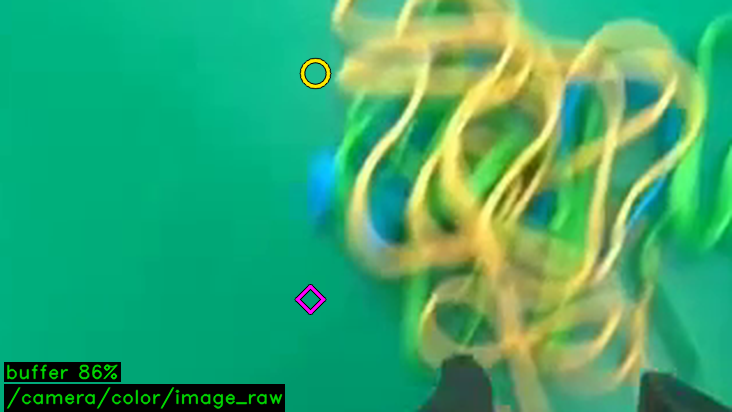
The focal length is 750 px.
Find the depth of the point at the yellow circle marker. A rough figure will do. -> About 24 cm
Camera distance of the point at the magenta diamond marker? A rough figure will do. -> About 22 cm
